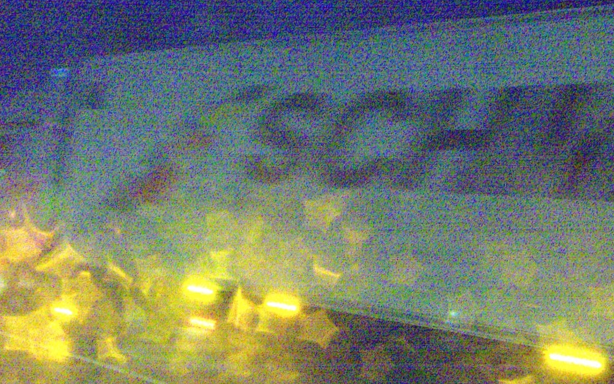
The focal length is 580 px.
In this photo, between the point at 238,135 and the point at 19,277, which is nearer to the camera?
the point at 238,135

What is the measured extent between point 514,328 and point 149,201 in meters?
4.96

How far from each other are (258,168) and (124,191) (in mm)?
2300

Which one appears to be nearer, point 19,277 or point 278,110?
point 278,110

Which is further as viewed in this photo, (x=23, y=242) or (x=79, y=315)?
(x=23, y=242)

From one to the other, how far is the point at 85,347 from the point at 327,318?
3.61 metres

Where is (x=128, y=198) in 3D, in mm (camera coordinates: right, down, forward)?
(-2495, 92, 8112)

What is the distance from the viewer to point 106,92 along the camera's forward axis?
30.8 feet

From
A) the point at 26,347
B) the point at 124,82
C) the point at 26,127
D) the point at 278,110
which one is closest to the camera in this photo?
the point at 278,110

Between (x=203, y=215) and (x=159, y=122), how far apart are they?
1551 millimetres

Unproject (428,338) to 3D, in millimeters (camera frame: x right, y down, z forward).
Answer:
(1175, 1366, 5479)

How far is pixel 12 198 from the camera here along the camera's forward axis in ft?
31.6

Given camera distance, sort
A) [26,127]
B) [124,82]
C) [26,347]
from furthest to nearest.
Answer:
[26,127]
[124,82]
[26,347]

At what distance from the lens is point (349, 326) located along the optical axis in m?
5.91

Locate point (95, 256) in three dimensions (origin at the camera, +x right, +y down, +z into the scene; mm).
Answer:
(-2962, 867, 8045)

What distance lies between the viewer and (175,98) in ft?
25.9

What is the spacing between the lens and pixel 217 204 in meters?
7.20

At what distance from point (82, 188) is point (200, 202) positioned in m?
2.43

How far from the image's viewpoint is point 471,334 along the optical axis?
208 inches

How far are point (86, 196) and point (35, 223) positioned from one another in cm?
104

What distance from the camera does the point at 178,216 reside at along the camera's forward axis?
755 centimetres

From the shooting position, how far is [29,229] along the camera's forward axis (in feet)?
30.5

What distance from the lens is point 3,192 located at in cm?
986
